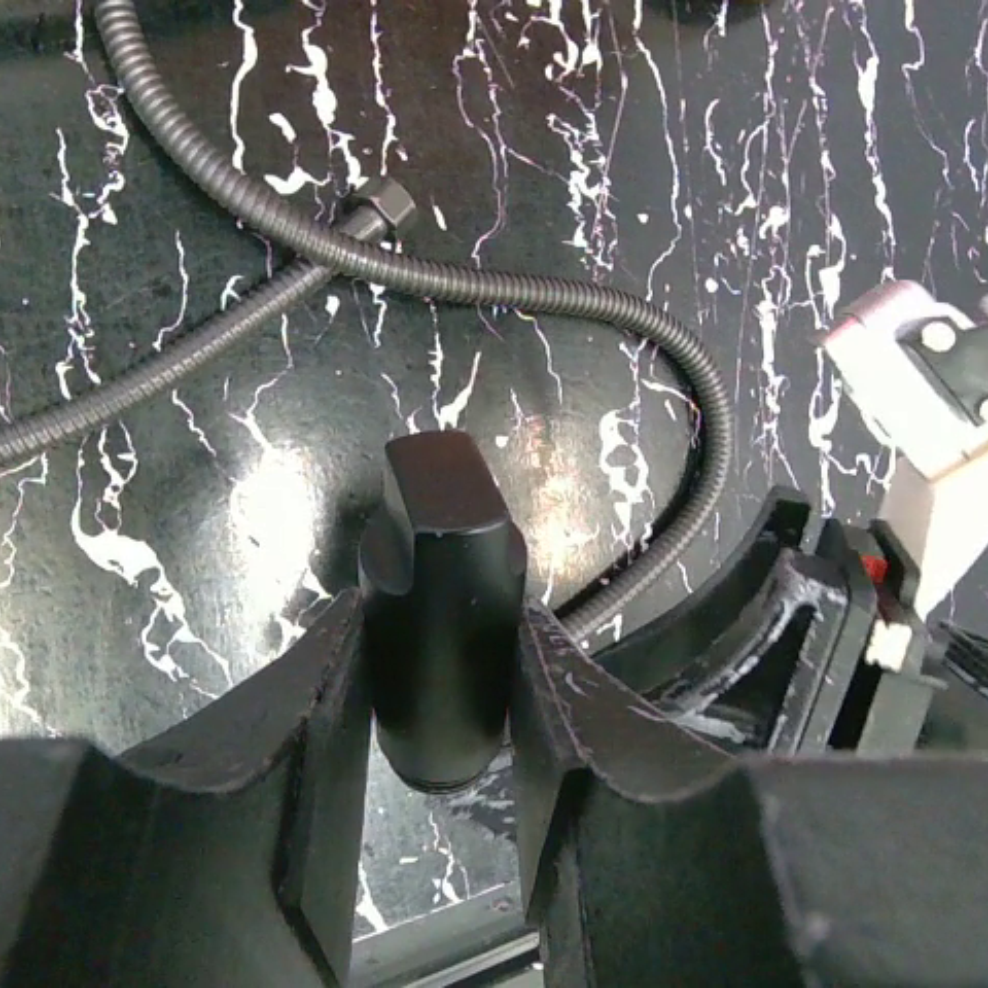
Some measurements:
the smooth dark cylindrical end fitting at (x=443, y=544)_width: 2.3 centimeters.
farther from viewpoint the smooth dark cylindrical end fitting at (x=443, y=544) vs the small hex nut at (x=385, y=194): The small hex nut.
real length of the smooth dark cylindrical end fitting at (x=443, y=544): 6.1 centimeters.
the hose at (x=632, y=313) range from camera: 36.0 centimeters.
